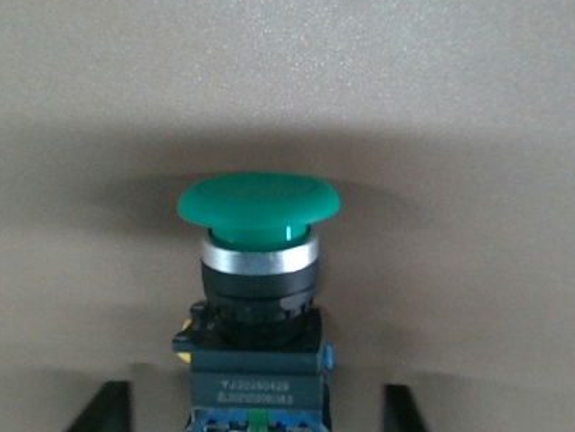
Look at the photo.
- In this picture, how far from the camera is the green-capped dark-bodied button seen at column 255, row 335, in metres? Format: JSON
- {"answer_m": 0.134}
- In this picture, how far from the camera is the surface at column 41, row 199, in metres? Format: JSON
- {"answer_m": 0.154}
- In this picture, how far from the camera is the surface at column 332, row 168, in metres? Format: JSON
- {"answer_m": 0.148}
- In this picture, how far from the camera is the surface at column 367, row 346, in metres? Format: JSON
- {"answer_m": 0.159}
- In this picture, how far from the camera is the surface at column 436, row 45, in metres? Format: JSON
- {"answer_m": 0.140}
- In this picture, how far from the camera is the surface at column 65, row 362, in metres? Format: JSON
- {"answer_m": 0.165}
